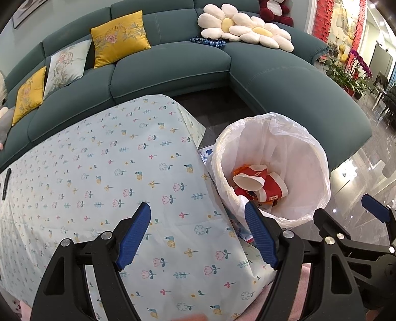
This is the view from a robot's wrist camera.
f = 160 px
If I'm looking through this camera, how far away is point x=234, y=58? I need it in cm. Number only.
76.1
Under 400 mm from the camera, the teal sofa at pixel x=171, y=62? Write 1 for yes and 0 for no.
0
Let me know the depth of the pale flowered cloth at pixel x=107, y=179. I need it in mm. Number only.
283
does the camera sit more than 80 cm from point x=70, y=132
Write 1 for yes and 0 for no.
0
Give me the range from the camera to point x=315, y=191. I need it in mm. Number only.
264
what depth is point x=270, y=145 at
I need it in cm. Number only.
37.4
